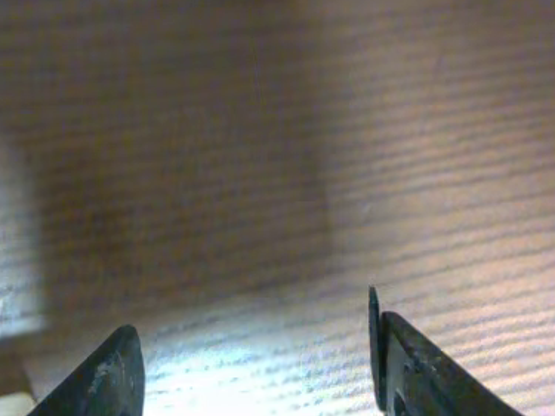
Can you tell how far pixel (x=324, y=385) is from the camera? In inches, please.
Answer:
I'd say 4.9 in.
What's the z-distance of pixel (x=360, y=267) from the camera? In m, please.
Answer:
Around 0.124 m.
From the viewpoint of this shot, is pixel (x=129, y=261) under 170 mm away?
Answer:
yes
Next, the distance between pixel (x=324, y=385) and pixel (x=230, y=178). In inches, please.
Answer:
Around 2.3 in, point to point.
